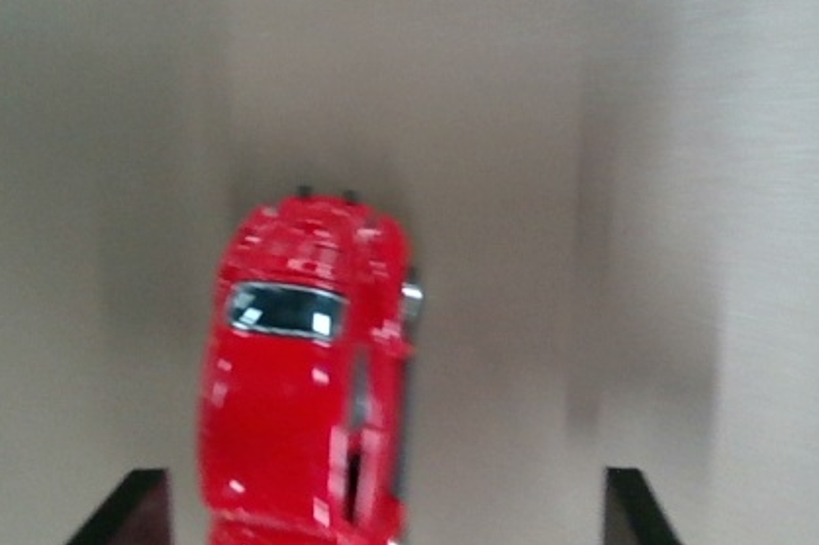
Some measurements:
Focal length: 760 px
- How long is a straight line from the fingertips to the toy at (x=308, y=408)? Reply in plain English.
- The distance separating the toy at (x=308, y=408) from the fingertips is 27 mm.
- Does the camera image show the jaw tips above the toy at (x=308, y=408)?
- No.
